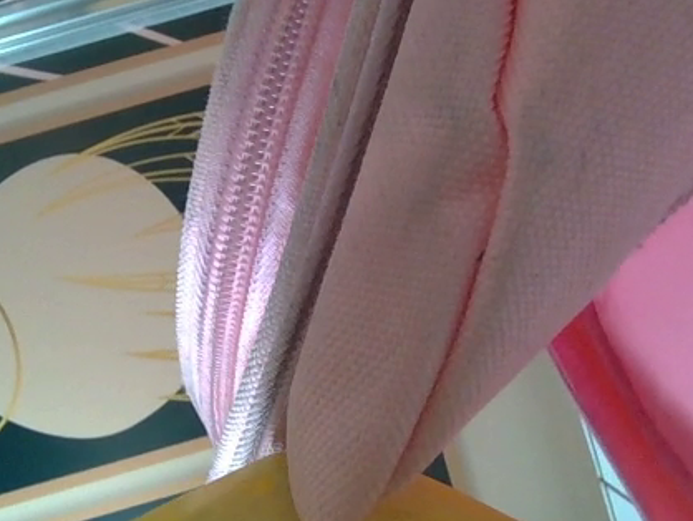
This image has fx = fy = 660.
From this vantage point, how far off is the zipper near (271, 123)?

Roughly 11.1 cm

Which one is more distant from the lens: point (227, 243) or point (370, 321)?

Point (227, 243)

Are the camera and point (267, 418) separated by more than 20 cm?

No

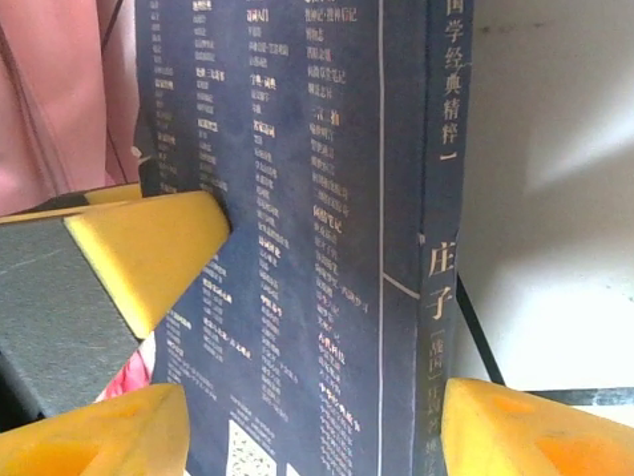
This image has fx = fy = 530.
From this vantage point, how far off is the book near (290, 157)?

Roughly 11.5 cm

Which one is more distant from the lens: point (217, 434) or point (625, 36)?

Point (217, 434)

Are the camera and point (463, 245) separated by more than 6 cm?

Yes

